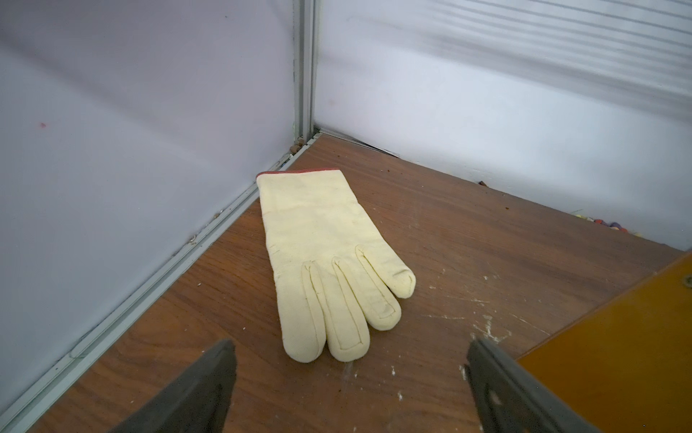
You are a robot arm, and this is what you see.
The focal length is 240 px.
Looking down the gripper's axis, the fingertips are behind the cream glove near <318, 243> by 170 mm.
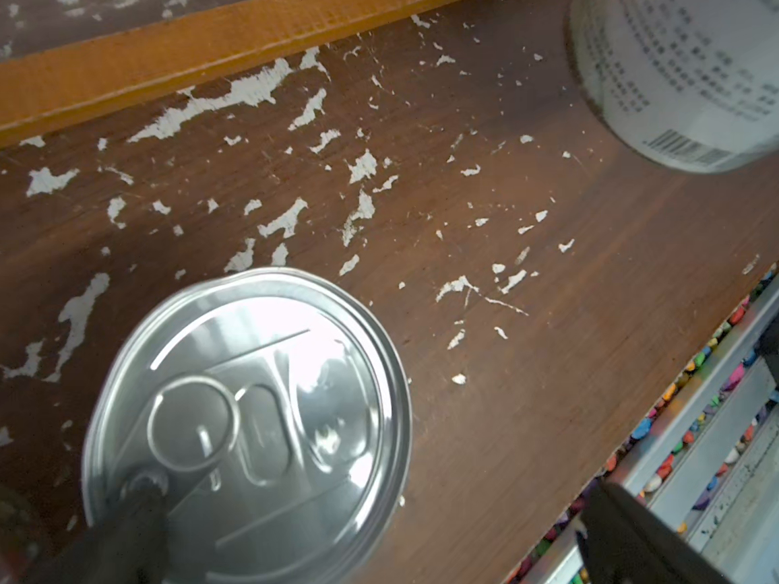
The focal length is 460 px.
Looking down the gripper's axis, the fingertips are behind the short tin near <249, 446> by 12 mm.
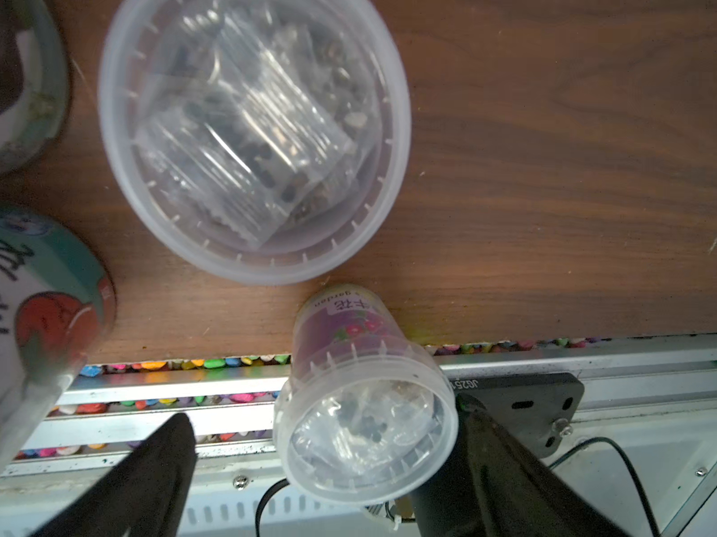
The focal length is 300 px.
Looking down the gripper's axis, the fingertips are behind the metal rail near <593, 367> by 98 mm.
